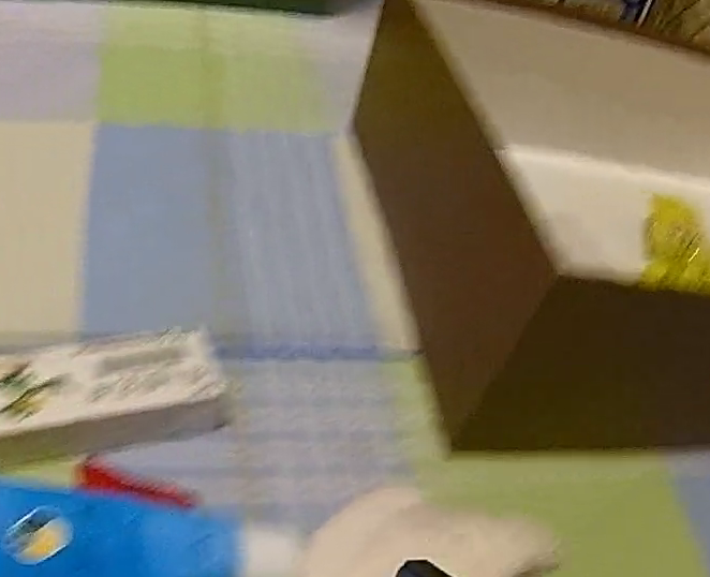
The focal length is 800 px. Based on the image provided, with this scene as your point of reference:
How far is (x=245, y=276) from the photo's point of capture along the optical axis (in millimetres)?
403

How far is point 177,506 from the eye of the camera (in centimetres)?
27.5

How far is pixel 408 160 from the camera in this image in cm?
42.0

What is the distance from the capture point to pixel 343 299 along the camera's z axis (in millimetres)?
411

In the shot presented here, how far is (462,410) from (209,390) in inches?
4.36

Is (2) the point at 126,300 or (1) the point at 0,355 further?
(2) the point at 126,300

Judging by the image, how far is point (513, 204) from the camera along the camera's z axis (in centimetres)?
31.1

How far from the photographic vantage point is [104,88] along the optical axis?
483mm

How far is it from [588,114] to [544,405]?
275mm

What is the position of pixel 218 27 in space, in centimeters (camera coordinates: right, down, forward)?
(-9.4, -19.6, 57.3)

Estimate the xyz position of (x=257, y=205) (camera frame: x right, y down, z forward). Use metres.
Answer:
(-0.053, -0.046, 0.443)

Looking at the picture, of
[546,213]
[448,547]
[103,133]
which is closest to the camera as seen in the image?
[448,547]

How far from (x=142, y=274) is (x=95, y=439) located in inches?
4.18

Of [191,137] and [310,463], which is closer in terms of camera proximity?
[310,463]

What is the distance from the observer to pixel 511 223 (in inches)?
12.31

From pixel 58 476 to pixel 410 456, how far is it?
0.507ft

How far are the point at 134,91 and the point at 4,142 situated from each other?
0.10m

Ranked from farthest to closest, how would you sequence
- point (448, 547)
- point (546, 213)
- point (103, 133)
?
point (546, 213), point (103, 133), point (448, 547)

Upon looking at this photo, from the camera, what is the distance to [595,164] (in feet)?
1.89

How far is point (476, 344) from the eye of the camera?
33.9 centimetres

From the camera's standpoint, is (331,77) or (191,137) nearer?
(191,137)

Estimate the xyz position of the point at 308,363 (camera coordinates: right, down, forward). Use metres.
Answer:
(-0.022, 0.035, 0.376)

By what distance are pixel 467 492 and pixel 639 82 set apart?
33.0 centimetres
